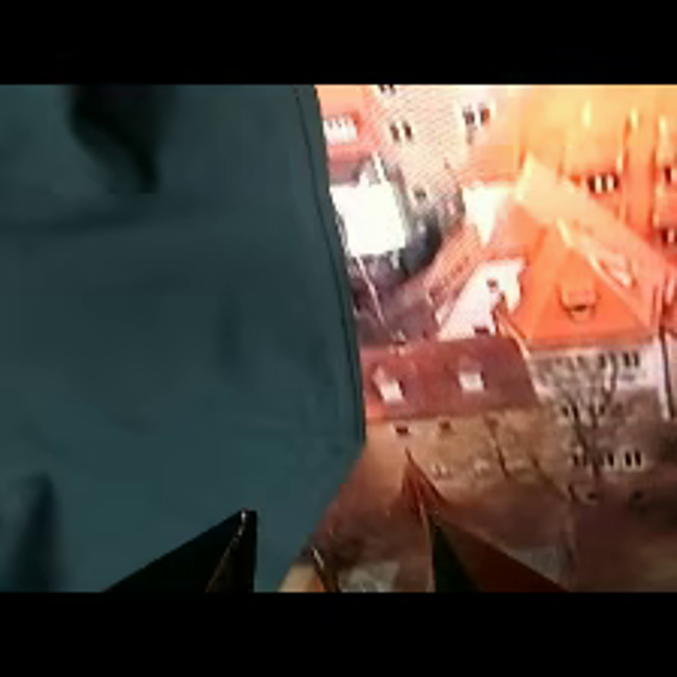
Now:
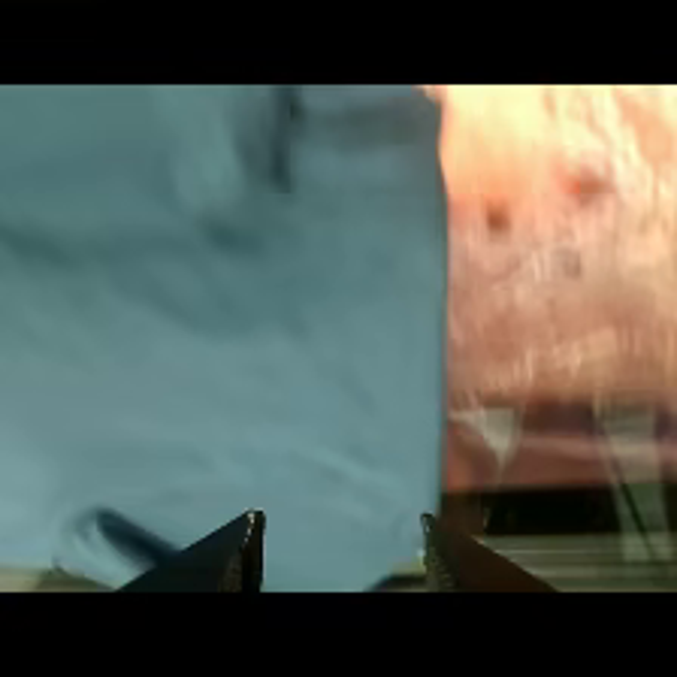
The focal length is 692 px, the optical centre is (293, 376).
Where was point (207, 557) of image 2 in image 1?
on the gripper
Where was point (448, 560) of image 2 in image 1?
on the gripper
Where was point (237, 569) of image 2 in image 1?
on the gripper
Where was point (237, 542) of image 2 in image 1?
on the gripper
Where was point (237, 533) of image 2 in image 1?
on the gripper
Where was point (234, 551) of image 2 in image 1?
on the gripper
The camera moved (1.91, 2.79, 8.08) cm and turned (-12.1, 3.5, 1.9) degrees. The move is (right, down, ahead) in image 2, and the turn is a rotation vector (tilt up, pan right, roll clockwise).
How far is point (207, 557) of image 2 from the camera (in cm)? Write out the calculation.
Match in image 1: it moves with the camera, so can't triangulate
Depth by eye ≈ 15.4 cm
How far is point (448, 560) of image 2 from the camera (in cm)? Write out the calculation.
Match in image 1: it moves with the camera, so can't triangulate
Depth by eye ≈ 15.9 cm
